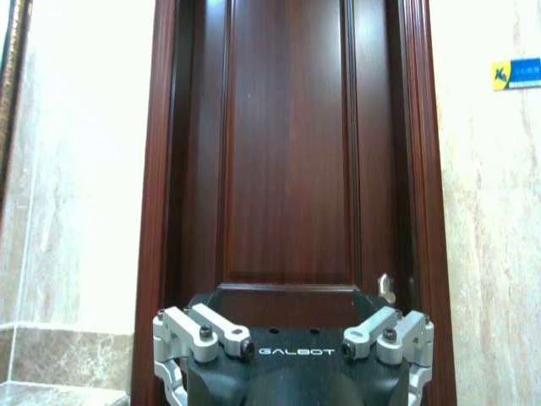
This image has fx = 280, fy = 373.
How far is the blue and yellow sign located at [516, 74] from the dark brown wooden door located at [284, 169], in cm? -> I'd say 68.2 cm.
